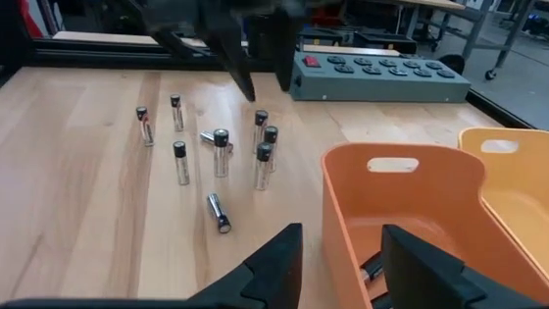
Question: Is the orange bin at (424, 199) past the 300 mm mark from the gripper's fingertips when measured in a straight line? Reply YES or NO.
Answer: NO

Question: Is the grey power strip supposed to come closer to the camera or go farther from the camera to get to the orange bin at (424, 199)?
Answer: closer

Question: To reach the silver-and-black battery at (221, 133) in this image, which way should the orange bin at (424, 199) go vertically?
Answer: up

Question: Does the silver-and-black battery lie farther from the camera than the grey power strip, or closer to it?
Answer: closer

